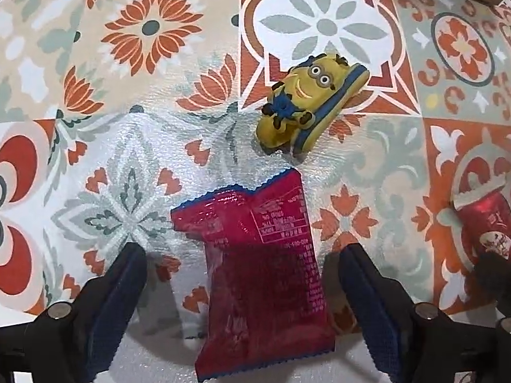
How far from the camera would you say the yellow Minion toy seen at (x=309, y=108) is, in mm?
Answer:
It's about 116 mm away.
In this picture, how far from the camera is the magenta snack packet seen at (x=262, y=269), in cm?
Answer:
Estimated at 10 cm.
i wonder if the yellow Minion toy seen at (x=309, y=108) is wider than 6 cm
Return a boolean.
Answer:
false
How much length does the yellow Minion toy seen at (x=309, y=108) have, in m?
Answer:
around 0.05 m
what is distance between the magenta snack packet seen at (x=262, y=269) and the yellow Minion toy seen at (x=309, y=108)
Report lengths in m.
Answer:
They're about 0.06 m apart.
